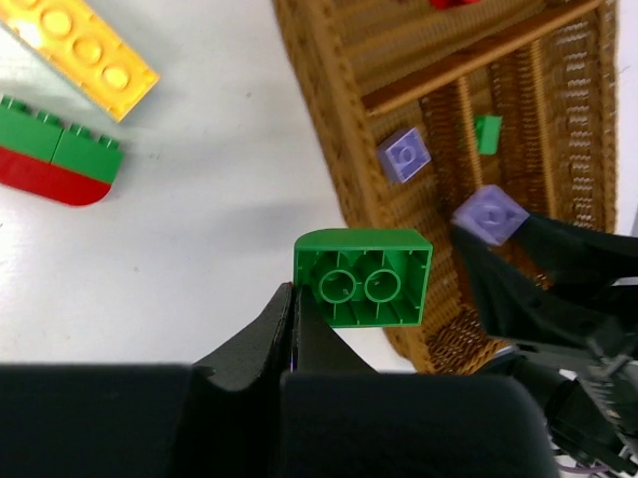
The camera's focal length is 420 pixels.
Not the pixel distance, the real one: how far is the long yellow lego located at (66, 43) from the wicker tray located at (325, 108)? -> 156 millimeters
Tell me if the green lego located at (363, 278) is nearer to the camera than 300 millimeters. (yes/no) -> yes
Checking: how far is the wicker tray located at (325, 108) from my camera right now? -> 291 millimeters
Along the viewing direction, how far away is the long yellow lego located at (66, 43)? -> 195 millimeters
From the camera, how far is the spot at (239, 351)? -> 88 millimeters
Estimate, in the real 3D scene, the distance from the spot at (482, 105) to the green lego located at (363, 278). -> 313 millimeters
